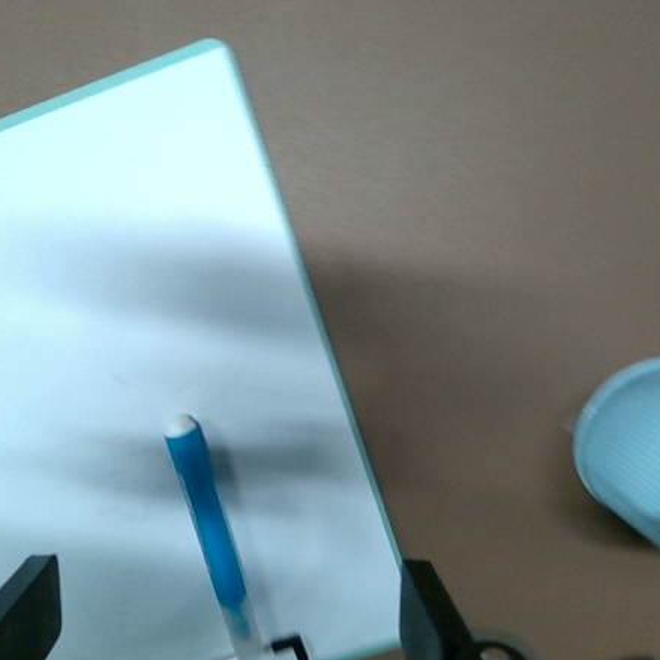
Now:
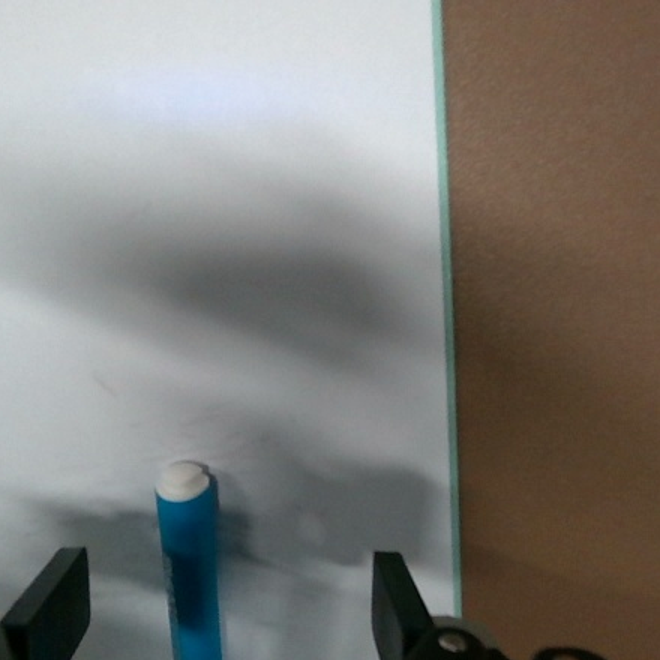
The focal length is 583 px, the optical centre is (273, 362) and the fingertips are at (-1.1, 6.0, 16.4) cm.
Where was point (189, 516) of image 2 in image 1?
[187, 447]
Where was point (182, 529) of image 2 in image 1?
[184, 456]
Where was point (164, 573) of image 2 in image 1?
[180, 483]
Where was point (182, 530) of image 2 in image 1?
[184, 456]
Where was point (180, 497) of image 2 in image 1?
[178, 434]
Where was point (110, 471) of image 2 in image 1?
[133, 430]
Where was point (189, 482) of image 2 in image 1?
[182, 425]
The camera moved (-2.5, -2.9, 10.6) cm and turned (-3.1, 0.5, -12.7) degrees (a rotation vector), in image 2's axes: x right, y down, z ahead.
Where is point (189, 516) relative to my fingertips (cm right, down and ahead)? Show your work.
In image 1: (187, 447)
Lens distortion: small
Corrected for the turn = (187, 447) rotated by (3.1, -0.5, 12.7) degrees = (169, 394)
Disparity in y = 394 - 516 = -122 px
Pixels from centre = 394 - 362 = 32 px
Depth = (focal length × move down - pixels from centre × move ahead) / disparity = (583 × (-2.9) - 32 × 10.6) / (-122) = (-1690.7 - 339.2) / (-122) = -2029.9 / (-122) = 16.6 cm
Right of the camera = (x - centre x) × depth / focal length = (189 - 273) × 16.6 / 583 = -2.4 cm
Down from the camera = (y - centre y) × depth / focal length = (516 - 362) × 16.6 / 583 = 4.4 cm
From the fingertips = (right, down, depth) - fingertips = (-2.4, 4.4, 16.6) - (-1.1, 6.0, 16.4) = (-1.3, -1.6, 0.2) cm
Between the fingers? maybe
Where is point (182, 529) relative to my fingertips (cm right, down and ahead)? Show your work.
In image 1: (184, 456)
Lens distortion: small
Corrected for the turn = (184, 456) rotated by (3.1, -0.5, 12.7) degrees = (164, 402)
Disparity in y = 402 - 529 = -127 px
Pixels from centre = 402 - 362 = 40 px
Depth = (focal length × move down - pixels from centre × move ahead) / disparity = (583 × (-2.9) - 40 × 10.6) / (-127) = (-1690.7 - 424) / (-127) = -2114.7 / (-127) = 16.7 cm
Right of the camera = (x - centre x) × depth / focal length = (182 - 273) × 16.7 / 583 = -2.6 cm
Down from the camera = (y - centre y) × depth / focal length = (529 - 362) × 16.7 / 583 = 4.8 cm
From the fingertips = (right, down, depth) - fingertips = (-2.6, 4.8, 16.7) - (-1.1, 6.0, 16.4) = (-1.5, -1.2, 0.3) cm
Between the fingers? maybe
